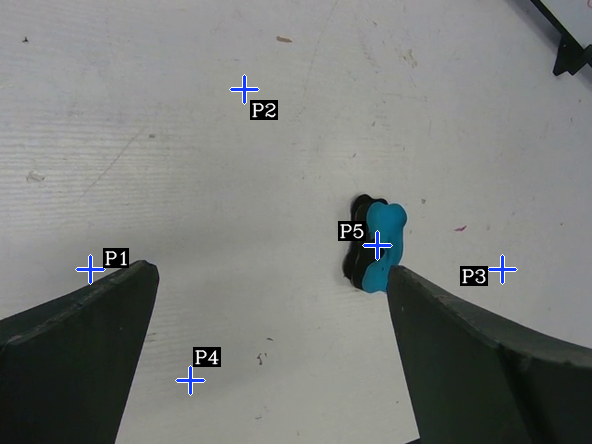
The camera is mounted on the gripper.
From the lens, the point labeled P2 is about 28.6 cm away.
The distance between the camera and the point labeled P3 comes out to 42.5 cm.
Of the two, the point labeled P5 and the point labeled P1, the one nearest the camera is the point labeled P1.
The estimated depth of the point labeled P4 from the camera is 27.2 cm.
